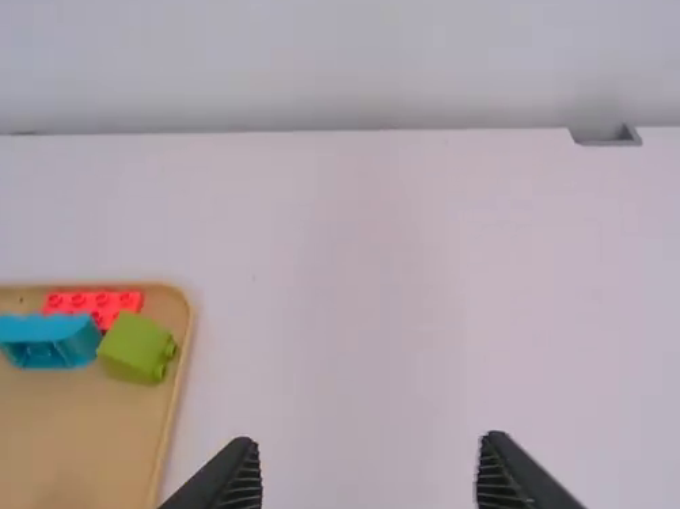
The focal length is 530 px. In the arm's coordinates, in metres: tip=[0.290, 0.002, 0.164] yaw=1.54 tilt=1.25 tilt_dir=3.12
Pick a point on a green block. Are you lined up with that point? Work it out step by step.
Green block: pixel (136, 348)
Going straight down, the gripper lands: below the image
Offset right in the image ≈ -0.142 m
Offset up in the image ≈ 0.149 m
Image right, in the arm's axes = (cos(yaw), sin(yaw)) = (cos(1.54), sin(1.54)) = (0.031, 1.000)
Image up, in the arm's axes = (-sin(yaw), cos(yaw)) = (-1.000, 0.031)
Move = offset right · image right + offset up · image up = -0.142 · (0.031, 1.000) + 0.149 · (-1.000, 0.031) = (-0.153, -0.137) m
Target = tip + move = (0.290, 0.002) + (-0.153, -0.137) = (0.137, -0.135) m
Length of the move = √((-0.153)² + (-0.137)²) = 0.205 m
Lined up (within 0.02 m)? 0.205 ≥ 0.02, so no
